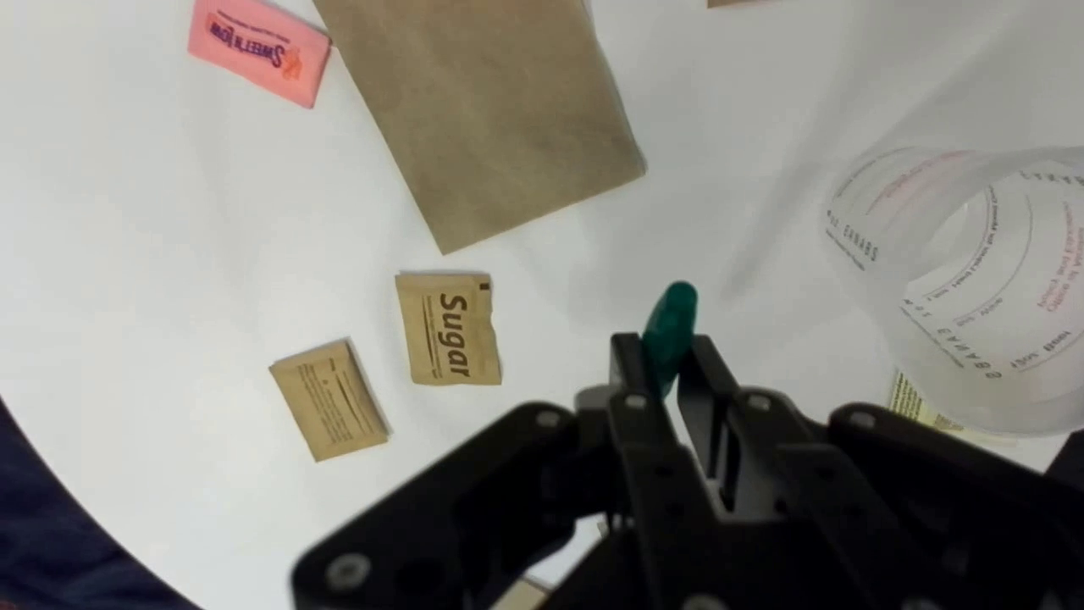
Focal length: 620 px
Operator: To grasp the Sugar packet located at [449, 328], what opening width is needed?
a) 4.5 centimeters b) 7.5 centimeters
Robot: a) 4.5 centimeters
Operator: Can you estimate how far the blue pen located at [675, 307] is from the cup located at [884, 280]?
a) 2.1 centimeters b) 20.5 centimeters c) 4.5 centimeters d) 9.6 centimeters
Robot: d) 9.6 centimeters
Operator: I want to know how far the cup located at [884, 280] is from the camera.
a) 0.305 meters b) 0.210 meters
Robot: b) 0.210 meters
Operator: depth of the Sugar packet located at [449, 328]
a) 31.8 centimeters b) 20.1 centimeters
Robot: a) 31.8 centimeters
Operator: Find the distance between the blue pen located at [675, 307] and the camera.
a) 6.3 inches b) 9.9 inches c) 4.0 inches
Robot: a) 6.3 inches
